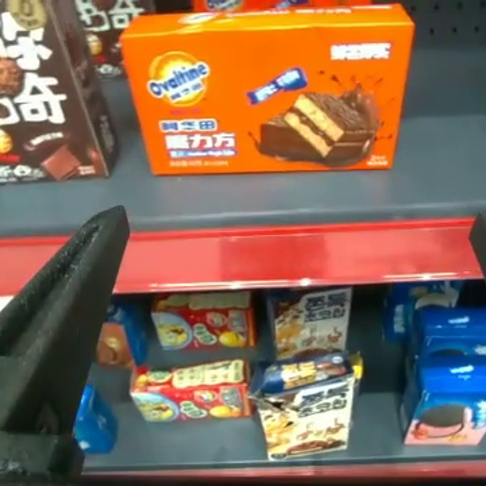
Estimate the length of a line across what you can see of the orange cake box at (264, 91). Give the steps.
Actual span ≈ 16.9 cm
Edge pixels: (134, 97), (403, 85)
Apparent span = sqrt((403 - 134)^2 + (97 - 85)^2) = 269 px
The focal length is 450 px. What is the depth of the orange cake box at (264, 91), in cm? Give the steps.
Depth = focal length * actual span / apparent span = 450 * 16.9 / 269 = 28.3 cm
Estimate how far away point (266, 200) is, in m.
0.301
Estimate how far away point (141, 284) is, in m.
0.297
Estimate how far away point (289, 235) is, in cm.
28.6
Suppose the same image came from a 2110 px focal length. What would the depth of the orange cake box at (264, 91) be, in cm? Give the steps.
Depth = focal length * actual span / apparent span = 2110 * 16.9 / 269 = 132.6 cm
